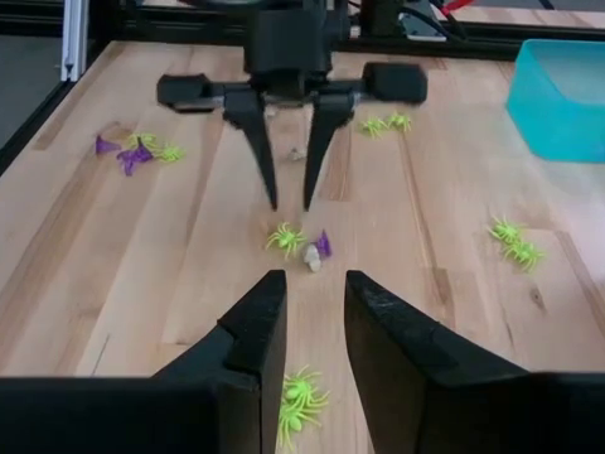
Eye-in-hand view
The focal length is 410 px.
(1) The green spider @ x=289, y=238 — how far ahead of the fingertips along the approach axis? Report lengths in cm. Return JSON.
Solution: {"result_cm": 20.2}
